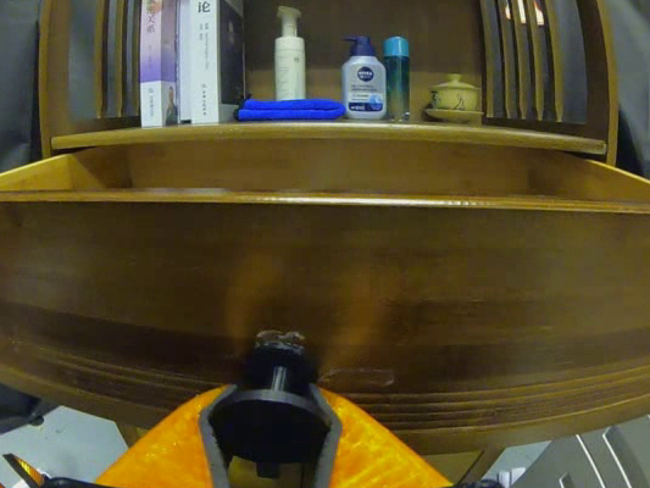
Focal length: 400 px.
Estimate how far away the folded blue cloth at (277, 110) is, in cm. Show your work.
Real size ≈ 13.0 cm
Edge pixels: (239, 110), (344, 110)
Apparent size = 344 - 239 = 105 px
Depth = focal length · real size / apparent size = 400 · 13.0 / 105 = 49.5 cm
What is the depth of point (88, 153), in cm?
36.6
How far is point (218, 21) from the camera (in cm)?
41.9
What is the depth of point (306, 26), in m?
0.573
